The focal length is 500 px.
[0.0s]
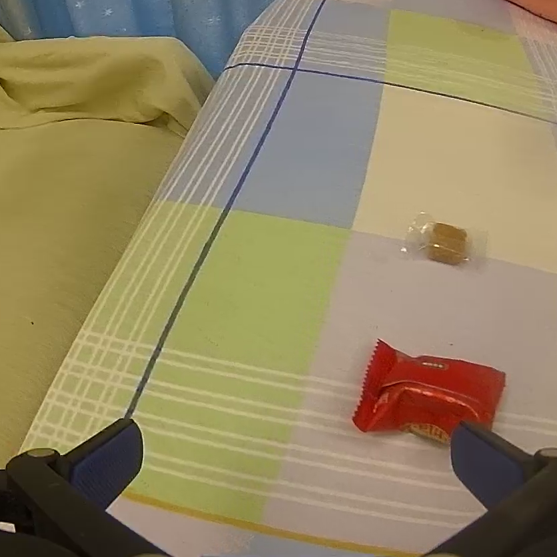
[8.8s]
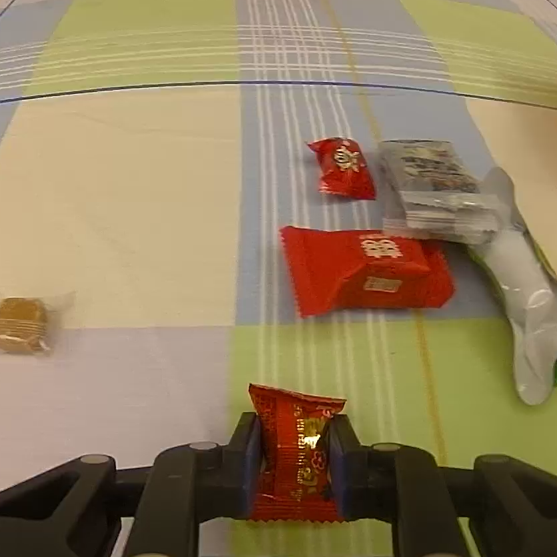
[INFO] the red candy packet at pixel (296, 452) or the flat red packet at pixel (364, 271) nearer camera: The red candy packet
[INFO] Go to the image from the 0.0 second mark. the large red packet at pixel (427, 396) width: 0.037 meters
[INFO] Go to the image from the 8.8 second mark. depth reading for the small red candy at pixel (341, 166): 0.233 meters
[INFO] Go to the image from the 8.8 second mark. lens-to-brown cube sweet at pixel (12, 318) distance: 0.180 meters
